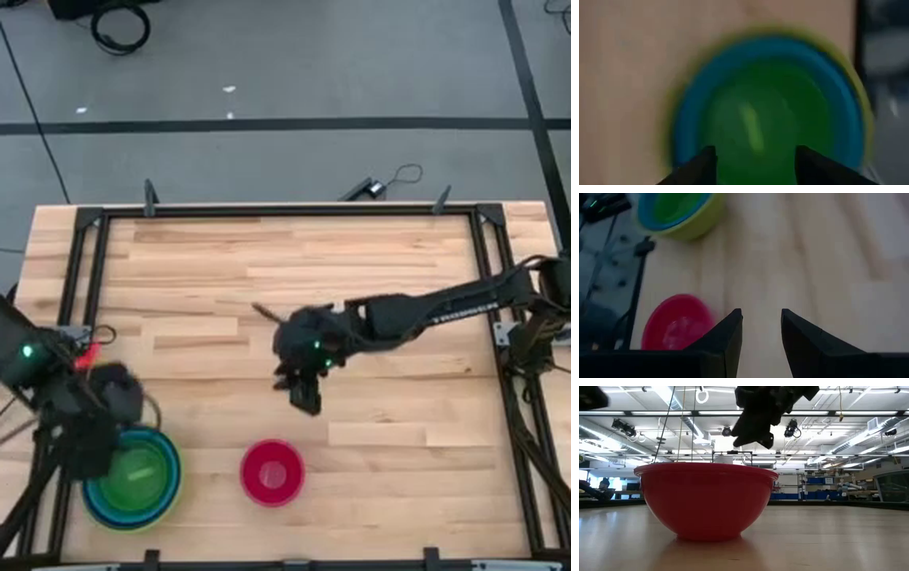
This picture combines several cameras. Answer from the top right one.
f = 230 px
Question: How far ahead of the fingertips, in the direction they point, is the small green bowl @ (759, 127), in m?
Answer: Around 0.086 meters

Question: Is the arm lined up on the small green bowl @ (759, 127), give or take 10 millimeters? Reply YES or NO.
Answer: NO

